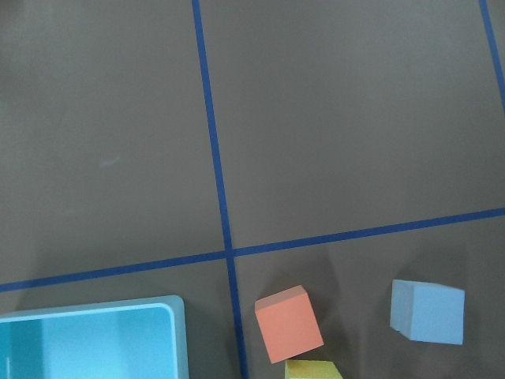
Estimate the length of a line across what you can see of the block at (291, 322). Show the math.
True size ~ 6.2 cm
Edge pixels: (261, 332), (314, 315)
Apparent size = sqrt((314 - 261)**2 + (332 - 315)**2) = 56 px
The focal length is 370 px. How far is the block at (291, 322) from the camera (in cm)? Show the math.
Depth = focal length * true size / apparent size = 370 * 6.2 / 56 = 41.0 cm
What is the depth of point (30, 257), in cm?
47.6
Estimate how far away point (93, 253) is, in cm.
47.7
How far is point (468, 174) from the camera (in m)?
0.49
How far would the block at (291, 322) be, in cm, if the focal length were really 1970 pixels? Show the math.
Depth = focal length * true size / apparent size = 1970 * 6.2 / 56 = 218.1 cm
